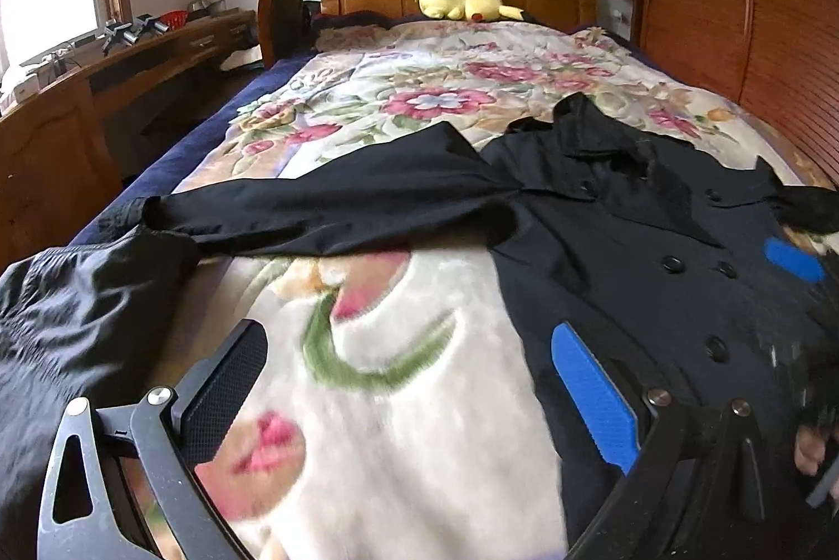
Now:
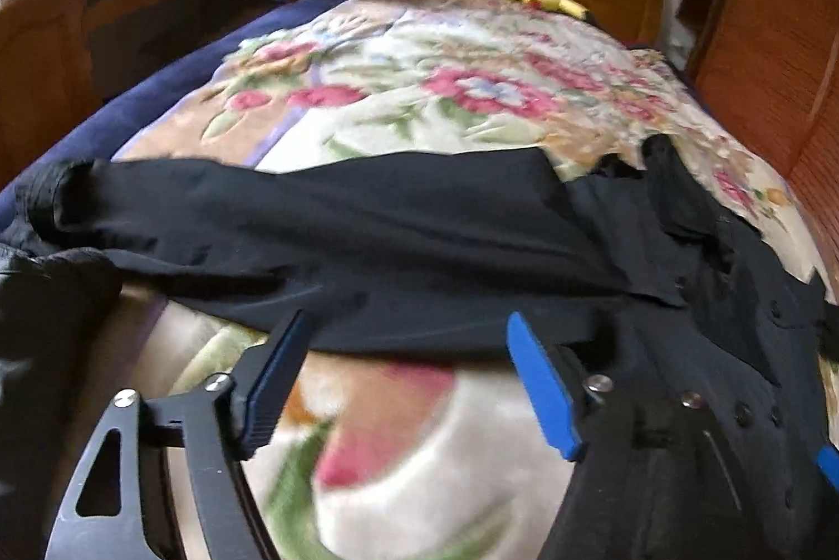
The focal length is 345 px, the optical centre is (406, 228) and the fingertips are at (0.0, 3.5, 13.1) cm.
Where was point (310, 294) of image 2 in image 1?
[320, 230]
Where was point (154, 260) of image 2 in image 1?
[222, 234]
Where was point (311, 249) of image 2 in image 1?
[317, 209]
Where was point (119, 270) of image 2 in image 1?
[198, 244]
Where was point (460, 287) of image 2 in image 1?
[404, 205]
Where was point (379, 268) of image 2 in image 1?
[357, 208]
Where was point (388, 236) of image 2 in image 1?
[359, 190]
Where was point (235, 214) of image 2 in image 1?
[269, 200]
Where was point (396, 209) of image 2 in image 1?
[362, 176]
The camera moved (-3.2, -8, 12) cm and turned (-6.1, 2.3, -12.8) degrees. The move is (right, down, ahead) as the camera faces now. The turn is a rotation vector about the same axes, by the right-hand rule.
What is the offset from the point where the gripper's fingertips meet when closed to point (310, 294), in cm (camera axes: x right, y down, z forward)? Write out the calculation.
Same point in image 1: (320, 230)
Lens distortion: small
Corrected for the turn = (320, 230) rotated by (6.1, -2.3, 12.8) degrees = (310, 172)
Disparity in y = 172 - 294 = -122 px
Pixels from centre = 172 - 228 = -56 px
Depth = (focal length · move down - pixels from centre · move ahead) / disparity = (345 · (-8) - (-56) · 12) / (-122) = (-2760 - (-672)) / (-122) = -2088 / (-122) = 17.1 cm
Right of the camera ≈ -5.0 cm
Down from the camera ≈ 3.4 cm
From the fingertips = (right, down, depth) - fingertips = (-5.0, 3.4, 17.1) - (0.0, 3.5, 13.1) = (-5.0, -0.1, 4.0) cm
Between the fingers? no
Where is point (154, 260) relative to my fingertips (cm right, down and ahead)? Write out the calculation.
Same point in image 1: (222, 234)
Lens distortion: too large to triangulate
Depth by eye ≈ 15.3 cm
Right of the camera ≈ -14.0 cm
Down from the camera ≈ 1.8 cm
From the fingertips = (right, down, depth) - fingertips = (-14.0, 1.8, 15.3) - (0.0, 3.5, 13.1) = (-14.0, -1.7, 2.2) cm
Between the fingers? no
